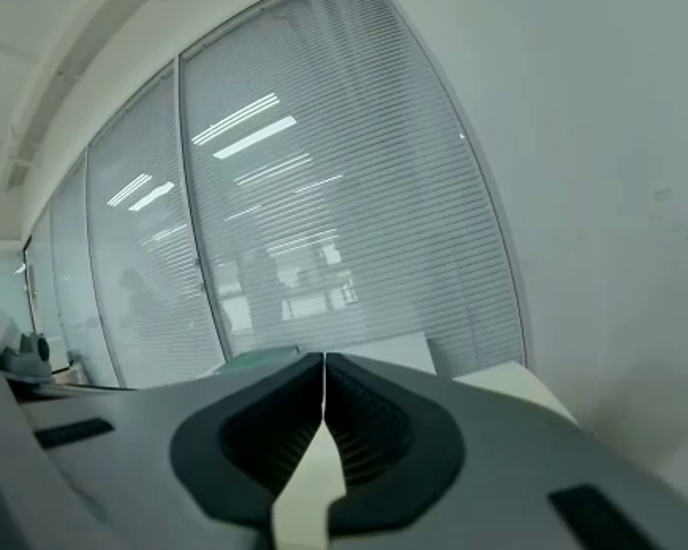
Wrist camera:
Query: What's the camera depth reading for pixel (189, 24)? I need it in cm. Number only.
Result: 76.7
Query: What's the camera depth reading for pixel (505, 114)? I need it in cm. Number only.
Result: 55.2
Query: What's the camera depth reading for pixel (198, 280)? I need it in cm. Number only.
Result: 90.1
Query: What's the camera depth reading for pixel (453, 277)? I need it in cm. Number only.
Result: 69.5
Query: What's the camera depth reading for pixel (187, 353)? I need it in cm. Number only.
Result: 99.4
